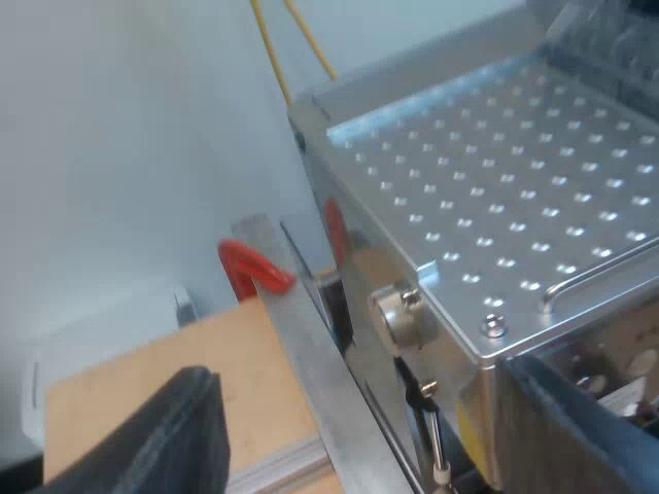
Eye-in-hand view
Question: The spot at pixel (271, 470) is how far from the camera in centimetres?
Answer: 58.1

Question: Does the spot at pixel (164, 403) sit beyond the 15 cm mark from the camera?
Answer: No.

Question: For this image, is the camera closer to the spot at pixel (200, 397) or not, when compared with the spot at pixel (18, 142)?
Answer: Yes.

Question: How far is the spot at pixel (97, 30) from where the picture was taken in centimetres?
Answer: 73.0

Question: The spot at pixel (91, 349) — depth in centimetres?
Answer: 87.9

